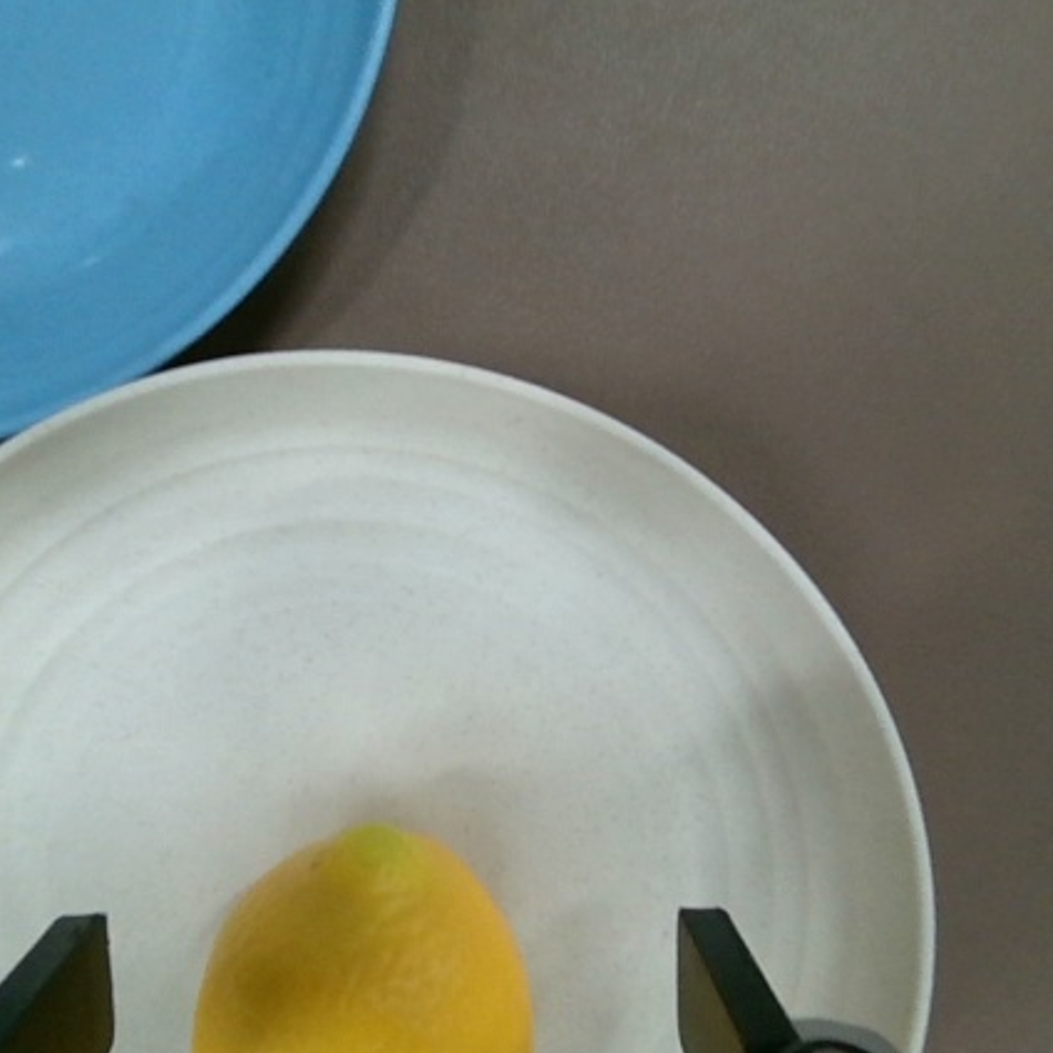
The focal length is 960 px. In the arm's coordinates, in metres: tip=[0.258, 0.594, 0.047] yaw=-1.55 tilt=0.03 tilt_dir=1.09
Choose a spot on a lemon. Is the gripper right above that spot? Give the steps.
Lemon: pixel (366, 1021)
Spot straight below the gripper: (395, 927)
Error right in the picture ~ -0.003 m
Error up in the picture ~ -0.011 m
Picture right, in the arm's axes = (cos(yaw), sin(yaw)) = (cos(-1.55), sin(-1.55)) = (0.021, -1.000)
Picture up, in the arm's axes = (-sin(yaw), cos(yaw)) = (1.000, 0.021)
Move = error right * picture right + error up * picture up = -0.003 * (0.021, -1.000) + (-0.011) * (1.000, 0.021) = (-0.011, 0.003) m
Goal = tip + move = (0.258, 0.594) + (-0.011, 0.003) = (0.247, 0.597) m
Distance to move = sqrt((-0.011)**2 + 0.003**2) = 0.011 m
Lined up (within 0.02 m)? 0.011 < 0.02, so yes
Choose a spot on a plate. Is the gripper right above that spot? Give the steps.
Plate: pixel (271, 599)
Spot straight below the gripper: (395, 927)
Error right in the picture ~ -0.027 m
Error up in the picture ~ 0.052 m
Picture right, in the arm's axes = (cos(yaw), sin(yaw)) = (cos(-1.55), sin(-1.55)) = (0.021, -1.000)
Picture up, in the arm's axes = (-sin(yaw), cos(yaw)) = (1.000, 0.021)
Move = error right * picture right + error up * picture up = -0.027 * (0.021, -1.000) + 0.052 * (1.000, 0.021) = (0.051, 0.028) m
Goal = tip + move = (0.258, 0.594) + (0.051, 0.028) = (0.309, 0.622) m
Distance to move = sqrt(0.051**2 + 0.028**2) = 0.058 m
Lined up (within 0.02 m)? 0.058 >= 0.02, so no
